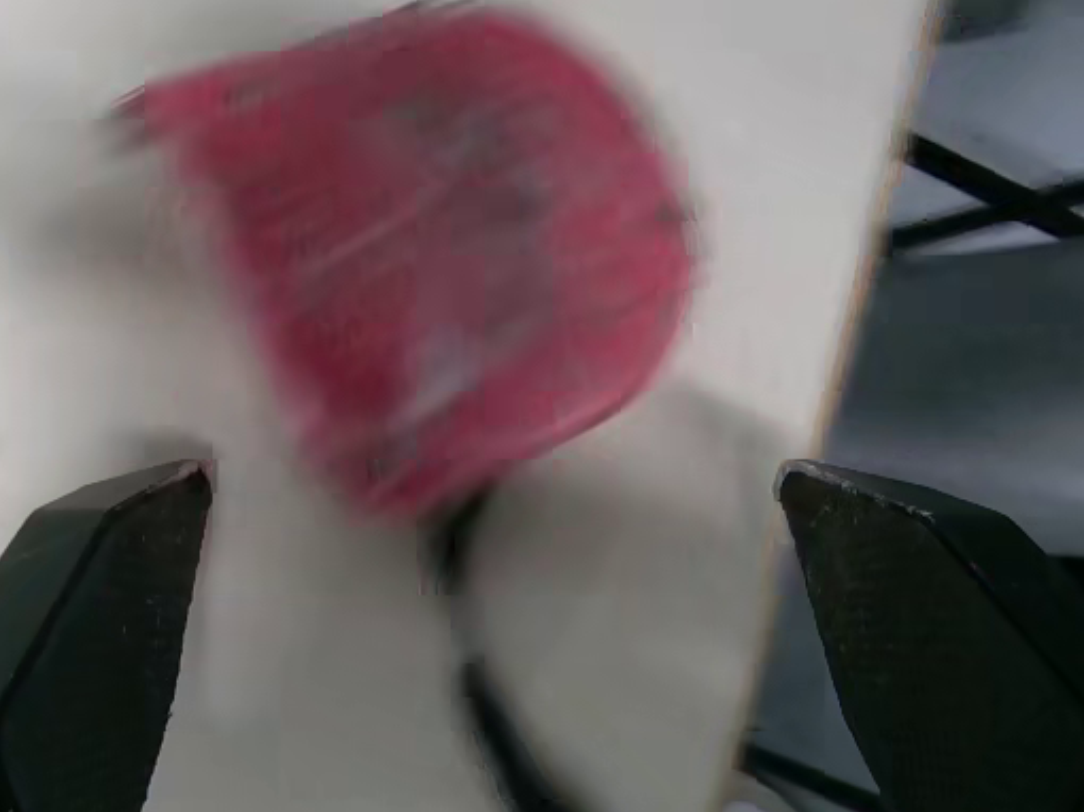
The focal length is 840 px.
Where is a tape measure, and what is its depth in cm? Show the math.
Location: (438, 254)
Edges: (335, 33), (562, 442)
Size in pixels = sqrt((562 - 335)^2 + (442 - 33)^2) = 468 px
Physical size: about 5.5 cm
Distance = focal length * physical size / size in pixels = 840 * 5.5 / 468 = 9.9 cm
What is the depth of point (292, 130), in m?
0.094
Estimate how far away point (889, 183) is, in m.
0.134
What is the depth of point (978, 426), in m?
0.238
